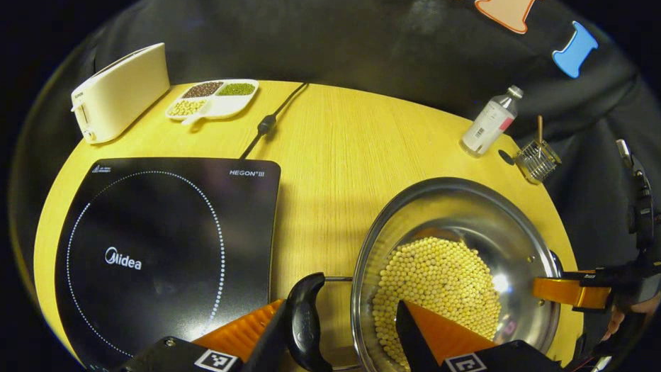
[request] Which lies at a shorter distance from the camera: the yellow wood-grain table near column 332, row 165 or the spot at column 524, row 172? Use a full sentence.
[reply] Looking at the yellow wood-grain table near column 332, row 165 and the spot at column 524, row 172, the camera sits closer to the yellow wood-grain table near column 332, row 165.
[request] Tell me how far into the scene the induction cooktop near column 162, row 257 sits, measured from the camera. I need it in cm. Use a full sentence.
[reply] The induction cooktop near column 162, row 257 sits 13.4 centimetres from the camera.
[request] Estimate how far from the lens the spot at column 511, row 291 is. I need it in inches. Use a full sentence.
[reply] The distance between the lens and the spot at column 511, row 291 is 7.2 inches.
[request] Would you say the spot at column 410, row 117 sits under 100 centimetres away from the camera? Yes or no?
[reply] Yes
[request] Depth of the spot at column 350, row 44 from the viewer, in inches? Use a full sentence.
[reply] The camera sees the spot at column 350, row 44 at a depth of 14.2 inches.
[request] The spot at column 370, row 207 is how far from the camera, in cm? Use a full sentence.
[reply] The spot at column 370, row 207 lies at roughly 25.8 centimetres from the camera.
